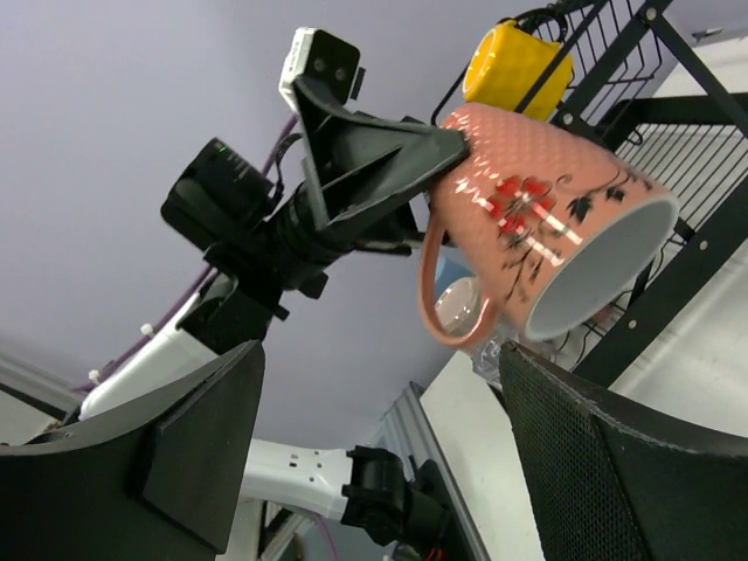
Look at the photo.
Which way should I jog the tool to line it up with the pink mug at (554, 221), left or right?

right

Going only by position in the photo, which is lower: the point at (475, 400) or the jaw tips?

In the photo, the point at (475, 400) appears lower than the jaw tips.

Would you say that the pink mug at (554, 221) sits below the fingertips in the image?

No.

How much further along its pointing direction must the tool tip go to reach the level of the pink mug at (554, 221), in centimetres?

The pink mug at (554, 221): 4.3cm.

